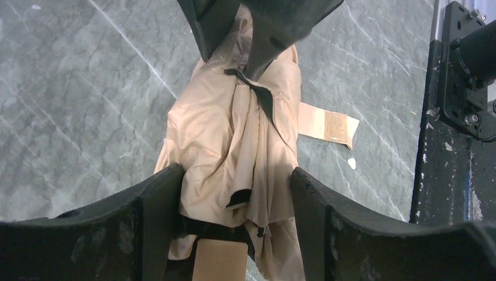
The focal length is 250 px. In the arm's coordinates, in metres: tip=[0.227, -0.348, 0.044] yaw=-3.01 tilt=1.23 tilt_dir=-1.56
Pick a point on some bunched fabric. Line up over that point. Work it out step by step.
Bunched fabric: at (234, 134)
Where the gripper would land: (237, 171)
Gap right in the picture ≈ -0.007 m
Gap up in the picture ≈ 0.017 m
Picture right, in the arm's axes = (cos(yaw), sin(yaw)) = (cos(-3.01), sin(-3.01)) = (-0.991, -0.131)
Picture up, in the arm's axes = (-sin(yaw), cos(yaw)) = (0.131, -0.991)
Move = gap right × picture right + gap up × picture up = -0.007 × (-0.991, -0.131) + 0.017 × (0.131, -0.991) = (0.009, -0.016) m
New position = tip + move = (0.227, -0.348) + (0.009, -0.016) = (0.236, -0.364) m
Distance to move = √(0.009² + (-0.016)²) = 0.018 m
Already lined up (within 0.02 m)? 0.018 < 0.02, so yes
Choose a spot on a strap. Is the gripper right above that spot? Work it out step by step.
Strap: at (324, 123)
Where the gripper would land: (237, 171)
Gap right in the picture ≈ 0.092 m
Gap up in the picture ≈ 0.059 m
Picture right, in the arm's axes = (cos(yaw), sin(yaw)) = (cos(-3.01), sin(-3.01)) = (-0.991, -0.131)
Picture up, in the arm's axes = (-sin(yaw), cos(yaw)) = (0.131, -0.991)
Move = gap right × picture right + gap up × picture up = 0.092 × (-0.991, -0.131) + 0.059 × (0.131, -0.991) = (-0.083, -0.071) m
New position = tip + move = (0.227, -0.348) + (-0.083, -0.071) = (0.144, -0.419) m
Distance to move = √((-0.083)² + (-0.071)²) = 0.109 m
Lined up (within 0.02 m)? 0.109 ≥ 0.02, so no
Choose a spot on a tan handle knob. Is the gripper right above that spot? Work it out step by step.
Tan handle knob: at (219, 260)
Where the gripper would land: (237, 171)
Gap right in the picture ≈ -0.005 m
Gap up in the picture ≈ -0.050 m
Picture right, in the arm's axes = (cos(yaw), sin(yaw)) = (cos(-3.01), sin(-3.01)) = (-0.991, -0.131)
Picture up, in the arm's axes = (-sin(yaw), cos(yaw)) = (0.131, -0.991)
Move = gap right × picture right + gap up × picture up = -0.005 × (-0.991, -0.131) + (-0.050) × (0.131, -0.991) = (-0.002, 0.050) m
New position = tip + move = (0.227, -0.348) + (-0.002, 0.050) = (0.225, -0.298) m
Distance to move = √((-0.002)² + 0.050²) = 0.050 m
Lined up (within 0.02 m)? 0.050 ≥ 0.02, so no
